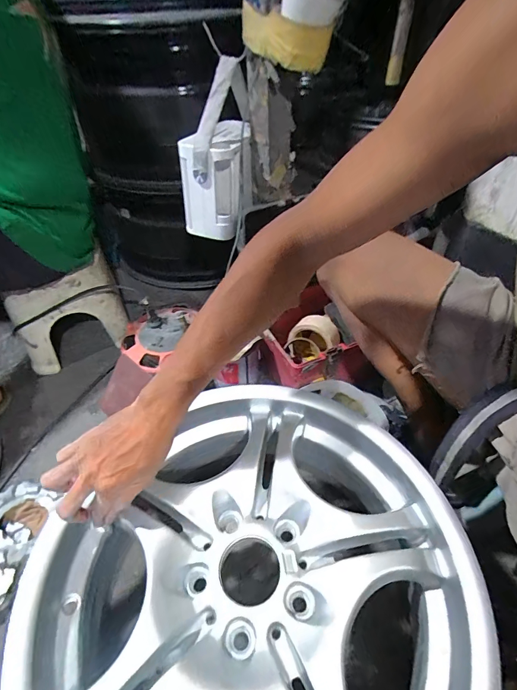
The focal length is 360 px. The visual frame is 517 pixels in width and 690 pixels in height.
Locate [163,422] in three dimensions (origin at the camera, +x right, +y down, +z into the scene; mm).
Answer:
(-102, 83, 387)

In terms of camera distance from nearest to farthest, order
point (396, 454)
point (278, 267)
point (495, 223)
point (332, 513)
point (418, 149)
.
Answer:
point (418, 149) → point (278, 267) → point (332, 513) → point (396, 454) → point (495, 223)

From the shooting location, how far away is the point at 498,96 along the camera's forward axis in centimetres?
20.6

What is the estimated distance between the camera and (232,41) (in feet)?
2.012

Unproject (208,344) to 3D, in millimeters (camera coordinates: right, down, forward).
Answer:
(-52, 0, 380)

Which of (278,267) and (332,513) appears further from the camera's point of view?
(332,513)

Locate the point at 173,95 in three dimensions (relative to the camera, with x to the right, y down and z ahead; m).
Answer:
(-0.162, -0.477, 0.689)

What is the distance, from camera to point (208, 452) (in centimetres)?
57.5

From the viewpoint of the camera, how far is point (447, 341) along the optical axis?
470mm

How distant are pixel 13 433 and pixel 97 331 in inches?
10.66

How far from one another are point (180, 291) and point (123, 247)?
19.1 centimetres

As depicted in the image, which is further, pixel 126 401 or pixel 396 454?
pixel 126 401

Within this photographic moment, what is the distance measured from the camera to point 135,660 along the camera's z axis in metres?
0.334

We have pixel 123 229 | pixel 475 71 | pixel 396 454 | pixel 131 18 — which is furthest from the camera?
pixel 123 229

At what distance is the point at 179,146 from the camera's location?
1.932 feet

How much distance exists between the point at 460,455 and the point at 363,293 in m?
0.242

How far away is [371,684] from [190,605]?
287 millimetres

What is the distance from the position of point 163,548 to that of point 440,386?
15.55 inches

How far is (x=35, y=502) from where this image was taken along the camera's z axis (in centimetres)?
61.5

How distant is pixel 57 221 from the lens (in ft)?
2.003

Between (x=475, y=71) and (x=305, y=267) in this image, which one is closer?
(x=475, y=71)

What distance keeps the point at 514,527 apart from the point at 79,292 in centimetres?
79.6

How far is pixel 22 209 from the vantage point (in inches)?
22.55
